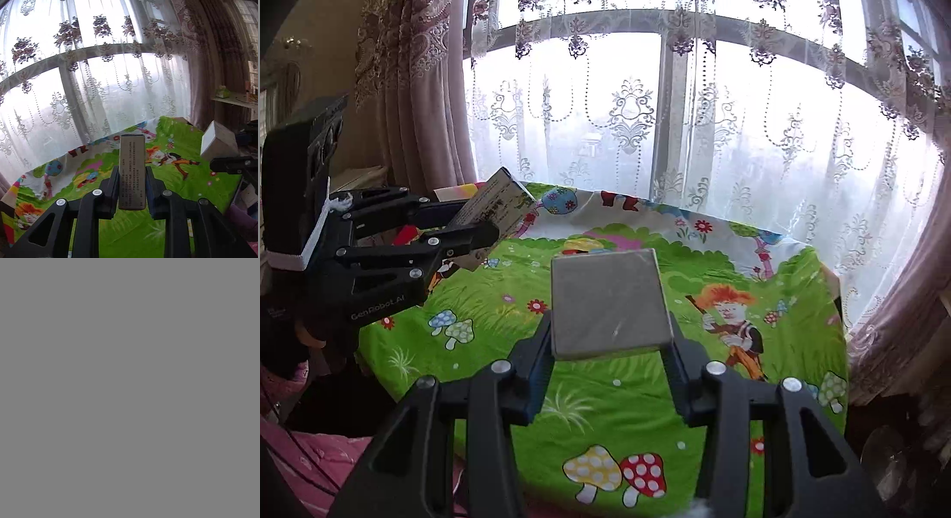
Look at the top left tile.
Which of the spot at x=48, y=148 and the narrow printed box at x=132, y=171 is the camera farther from?
Answer:
the spot at x=48, y=148
Does the camera see the spot at x=207, y=57 from a shorter distance than the spot at x=40, y=123?
Answer:
nope
So how far away from us is the spot at x=126, y=131 in this picture?
Answer:
709 mm
Depth-wise, which is further back, the spot at x=138, y=185 or the spot at x=120, y=34?
Answer:
the spot at x=120, y=34
